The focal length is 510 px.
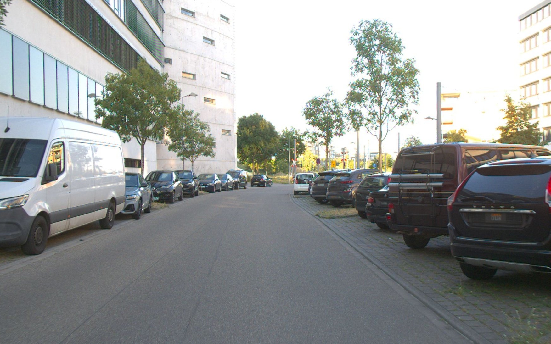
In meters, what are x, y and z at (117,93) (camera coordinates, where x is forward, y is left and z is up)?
(20.94, 6.53, 3.09)

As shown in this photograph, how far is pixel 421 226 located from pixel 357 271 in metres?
1.78

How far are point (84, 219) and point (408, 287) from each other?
298 inches

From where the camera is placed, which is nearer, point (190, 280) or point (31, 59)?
point (190, 280)

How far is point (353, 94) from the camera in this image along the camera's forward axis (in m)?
20.3

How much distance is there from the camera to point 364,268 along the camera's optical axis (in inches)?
329

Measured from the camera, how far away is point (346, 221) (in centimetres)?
1557

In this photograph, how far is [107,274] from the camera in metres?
7.52

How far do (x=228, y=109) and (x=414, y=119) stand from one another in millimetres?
41867

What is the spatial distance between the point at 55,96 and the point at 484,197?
2079 cm

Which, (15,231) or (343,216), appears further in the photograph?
(343,216)

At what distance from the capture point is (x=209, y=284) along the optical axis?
7036 millimetres

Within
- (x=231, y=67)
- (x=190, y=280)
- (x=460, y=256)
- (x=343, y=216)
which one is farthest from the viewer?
(x=231, y=67)

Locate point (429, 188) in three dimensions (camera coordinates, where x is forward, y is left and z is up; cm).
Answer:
(909, -275, -28)

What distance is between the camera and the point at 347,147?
64.5 meters

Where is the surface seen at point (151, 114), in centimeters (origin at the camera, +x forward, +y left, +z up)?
(2054, 500, 223)

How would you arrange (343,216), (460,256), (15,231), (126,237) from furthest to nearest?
(343,216) → (126,237) → (15,231) → (460,256)

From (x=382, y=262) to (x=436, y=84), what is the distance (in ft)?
79.5

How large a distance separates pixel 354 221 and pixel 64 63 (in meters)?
16.1

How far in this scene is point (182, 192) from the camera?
27506 mm

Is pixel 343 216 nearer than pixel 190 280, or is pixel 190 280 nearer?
pixel 190 280

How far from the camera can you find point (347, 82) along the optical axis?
20354 millimetres

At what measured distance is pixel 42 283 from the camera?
22.4 ft
